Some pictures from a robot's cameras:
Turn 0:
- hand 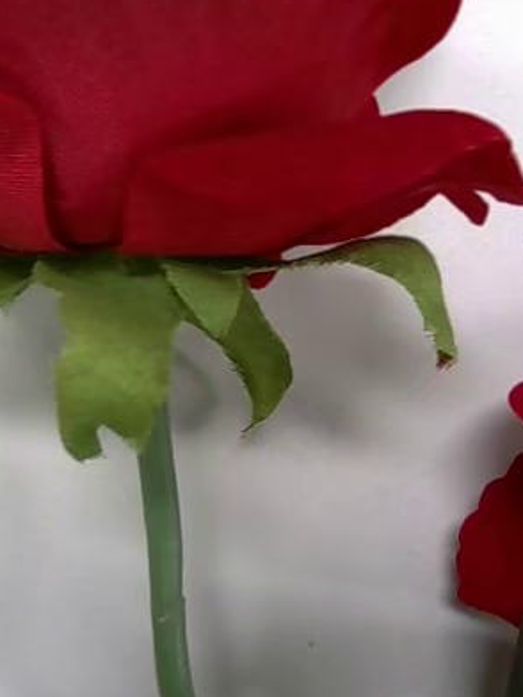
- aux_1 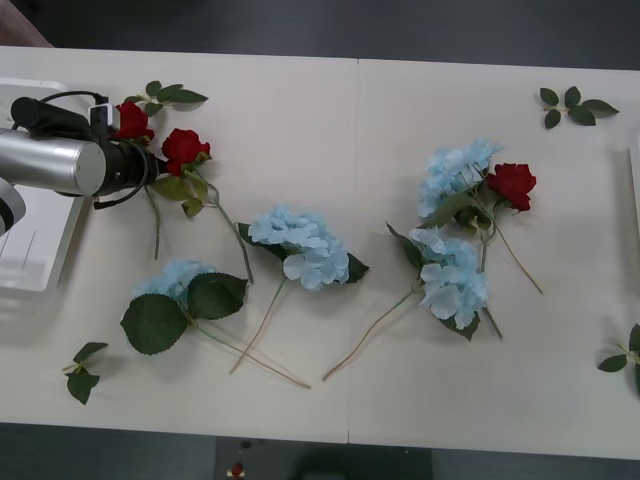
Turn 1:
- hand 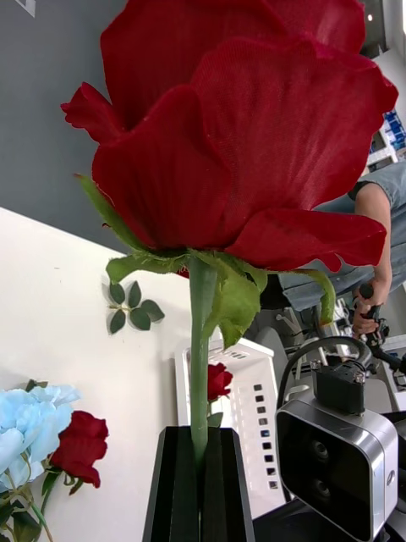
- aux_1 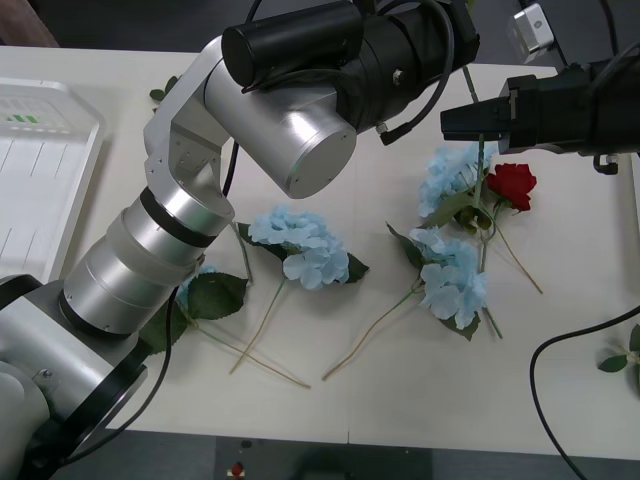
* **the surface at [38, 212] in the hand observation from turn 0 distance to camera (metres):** 0.069
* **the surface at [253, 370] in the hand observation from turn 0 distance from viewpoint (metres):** 0.111
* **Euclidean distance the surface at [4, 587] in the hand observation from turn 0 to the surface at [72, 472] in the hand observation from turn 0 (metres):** 0.022
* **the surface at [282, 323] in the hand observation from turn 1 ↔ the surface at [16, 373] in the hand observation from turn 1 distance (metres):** 3.486
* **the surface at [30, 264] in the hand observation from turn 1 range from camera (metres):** 0.457
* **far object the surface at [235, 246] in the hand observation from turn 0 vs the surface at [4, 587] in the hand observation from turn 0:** surface at [4, 587] in the hand observation from turn 0
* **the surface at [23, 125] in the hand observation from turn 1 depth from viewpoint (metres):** 1.514
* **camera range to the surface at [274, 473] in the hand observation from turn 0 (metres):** 0.126
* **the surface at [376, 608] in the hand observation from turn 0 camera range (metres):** 0.128
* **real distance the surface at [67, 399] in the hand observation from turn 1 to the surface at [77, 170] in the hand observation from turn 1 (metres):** 1.618
